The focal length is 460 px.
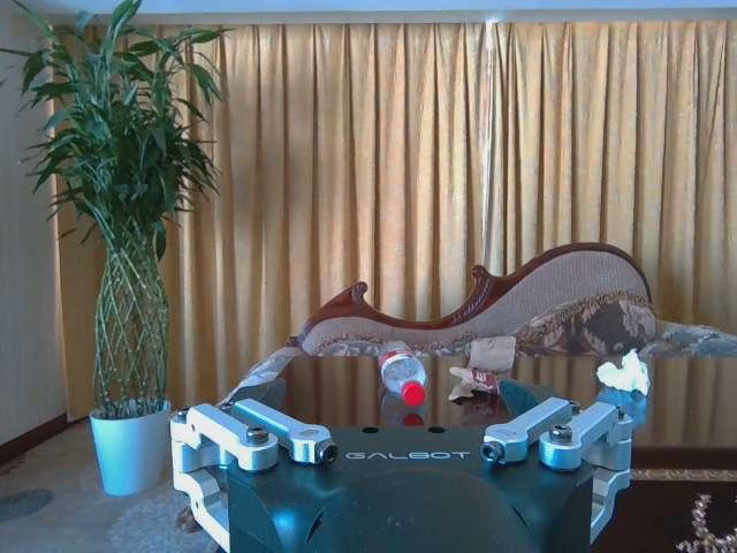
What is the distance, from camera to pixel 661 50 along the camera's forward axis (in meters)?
2.610

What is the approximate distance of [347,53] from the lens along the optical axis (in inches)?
102.35

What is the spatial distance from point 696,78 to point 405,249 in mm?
1952

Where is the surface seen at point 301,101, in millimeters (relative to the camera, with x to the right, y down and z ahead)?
(-402, -1046, 2614)

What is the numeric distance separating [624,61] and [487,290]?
1.675 metres

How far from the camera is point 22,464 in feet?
7.313

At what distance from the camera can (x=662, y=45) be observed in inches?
102.72

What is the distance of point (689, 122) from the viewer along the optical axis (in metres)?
2.614

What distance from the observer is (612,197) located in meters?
2.657

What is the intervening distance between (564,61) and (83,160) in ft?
8.390

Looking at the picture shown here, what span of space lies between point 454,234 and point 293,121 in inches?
44.88

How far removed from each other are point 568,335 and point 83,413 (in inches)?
108.01

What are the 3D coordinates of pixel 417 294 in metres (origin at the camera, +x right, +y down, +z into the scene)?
(0.276, 0.069, 2.680)

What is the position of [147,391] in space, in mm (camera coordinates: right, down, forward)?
(-1025, 499, 2075)

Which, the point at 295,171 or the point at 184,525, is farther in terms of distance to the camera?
the point at 295,171

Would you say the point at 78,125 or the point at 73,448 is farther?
the point at 73,448

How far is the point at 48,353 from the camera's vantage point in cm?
257.6

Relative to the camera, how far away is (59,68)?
1872 mm

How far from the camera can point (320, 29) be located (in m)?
2.586

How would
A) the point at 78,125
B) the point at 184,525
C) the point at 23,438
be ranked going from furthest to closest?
the point at 23,438, the point at 78,125, the point at 184,525

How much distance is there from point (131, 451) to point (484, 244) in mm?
2058

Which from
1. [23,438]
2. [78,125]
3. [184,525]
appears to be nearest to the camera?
[184,525]

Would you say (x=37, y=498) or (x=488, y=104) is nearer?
(x=37, y=498)
